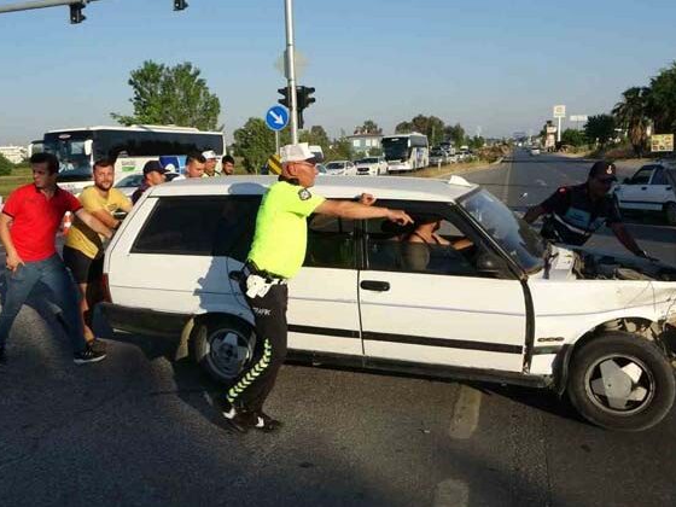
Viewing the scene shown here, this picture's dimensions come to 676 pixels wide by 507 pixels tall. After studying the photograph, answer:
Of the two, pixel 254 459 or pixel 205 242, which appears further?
pixel 205 242

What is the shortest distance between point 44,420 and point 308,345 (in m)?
1.84

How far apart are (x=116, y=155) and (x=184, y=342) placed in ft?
69.1

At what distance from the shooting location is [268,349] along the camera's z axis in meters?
4.17

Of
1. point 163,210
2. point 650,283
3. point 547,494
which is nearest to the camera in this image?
point 547,494

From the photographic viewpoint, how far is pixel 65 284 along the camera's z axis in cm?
574

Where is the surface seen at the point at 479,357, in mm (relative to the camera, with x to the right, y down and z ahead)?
(891, 658, 4460)

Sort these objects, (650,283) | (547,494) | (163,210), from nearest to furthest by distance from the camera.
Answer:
(547,494) → (650,283) → (163,210)

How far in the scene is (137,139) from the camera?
25.9 metres

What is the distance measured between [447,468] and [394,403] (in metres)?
0.97

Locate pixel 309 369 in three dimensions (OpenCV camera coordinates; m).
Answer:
(-0.23, 0.92, 5.54)

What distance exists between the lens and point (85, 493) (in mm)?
3561

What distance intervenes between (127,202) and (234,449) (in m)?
2.91

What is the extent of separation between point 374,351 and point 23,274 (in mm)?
2944

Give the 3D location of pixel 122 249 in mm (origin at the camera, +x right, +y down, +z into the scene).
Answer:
(-1649, -32, 5258)

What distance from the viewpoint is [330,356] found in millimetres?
4814

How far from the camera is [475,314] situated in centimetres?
439

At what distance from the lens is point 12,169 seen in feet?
242

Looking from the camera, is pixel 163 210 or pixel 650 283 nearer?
pixel 650 283

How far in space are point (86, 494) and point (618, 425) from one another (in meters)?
3.11

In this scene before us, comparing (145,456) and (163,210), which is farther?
(163,210)

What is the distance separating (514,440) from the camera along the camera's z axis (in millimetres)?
4282

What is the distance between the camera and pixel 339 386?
5.17 meters
